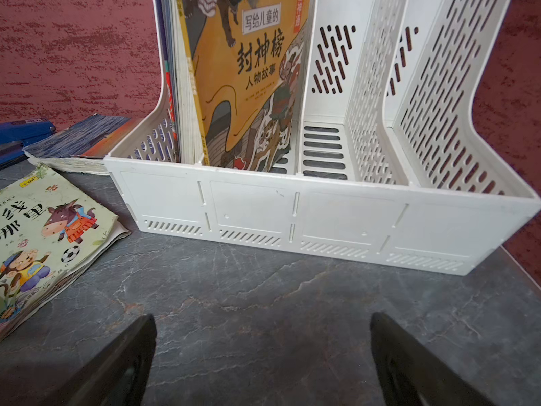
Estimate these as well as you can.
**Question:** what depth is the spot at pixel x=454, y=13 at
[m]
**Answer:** 0.266 metres

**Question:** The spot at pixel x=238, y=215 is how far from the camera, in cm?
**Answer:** 20.4 centimetres

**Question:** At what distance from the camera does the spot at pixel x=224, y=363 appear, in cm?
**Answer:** 16.4 centimetres

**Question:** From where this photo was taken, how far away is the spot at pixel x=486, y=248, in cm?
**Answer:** 19.3 centimetres

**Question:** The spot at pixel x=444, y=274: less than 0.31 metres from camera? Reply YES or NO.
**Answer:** YES

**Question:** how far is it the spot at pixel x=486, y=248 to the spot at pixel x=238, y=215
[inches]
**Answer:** 8.1 inches

